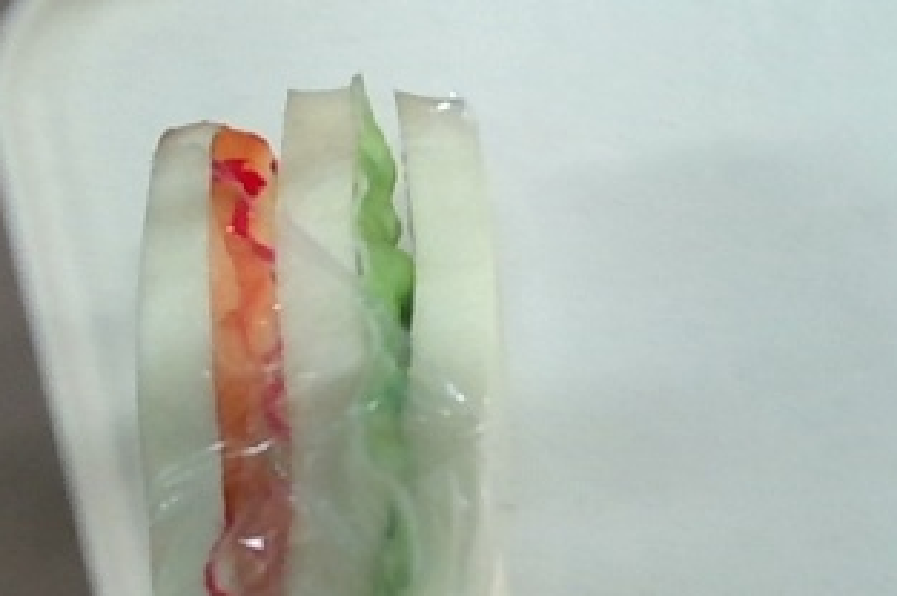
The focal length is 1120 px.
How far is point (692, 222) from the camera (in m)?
0.262
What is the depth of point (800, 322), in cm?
26.4
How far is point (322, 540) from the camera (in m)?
0.127
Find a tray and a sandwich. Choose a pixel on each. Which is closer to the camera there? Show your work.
Tray: at (889, 345), depth ≈ 26.4 cm
Sandwich: at (316, 574), depth ≈ 12.5 cm
Comparison: 12.5 < 26.4
Closer to the camera: sandwich
